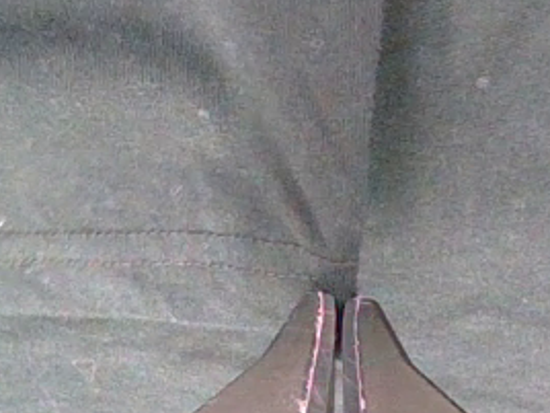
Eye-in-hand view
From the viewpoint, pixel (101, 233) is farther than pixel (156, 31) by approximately 26 mm.
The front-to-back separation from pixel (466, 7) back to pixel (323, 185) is 25 mm.
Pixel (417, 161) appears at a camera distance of 160 mm.
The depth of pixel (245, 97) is 160 mm.
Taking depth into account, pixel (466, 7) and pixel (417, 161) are 33 mm apart.
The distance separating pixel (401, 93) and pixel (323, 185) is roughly 26 mm.
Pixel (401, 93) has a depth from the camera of 153 mm.
